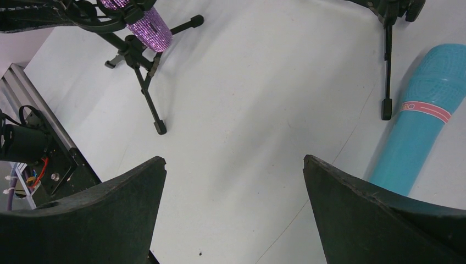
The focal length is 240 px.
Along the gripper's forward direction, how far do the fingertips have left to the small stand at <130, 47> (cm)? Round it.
approximately 23 cm
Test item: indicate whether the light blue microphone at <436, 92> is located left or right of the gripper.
right
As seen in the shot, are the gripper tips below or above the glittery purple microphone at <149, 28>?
below
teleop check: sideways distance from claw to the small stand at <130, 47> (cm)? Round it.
left 15 cm
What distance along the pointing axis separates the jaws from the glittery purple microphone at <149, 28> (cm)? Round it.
approximately 19 cm
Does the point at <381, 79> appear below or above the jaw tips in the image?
above
